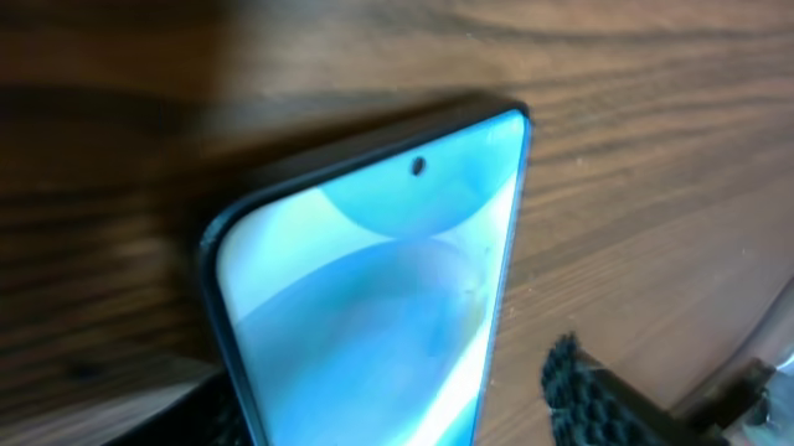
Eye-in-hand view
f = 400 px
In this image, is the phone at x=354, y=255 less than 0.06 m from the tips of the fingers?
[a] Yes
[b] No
[a]

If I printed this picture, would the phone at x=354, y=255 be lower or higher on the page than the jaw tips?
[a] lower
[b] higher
[b]

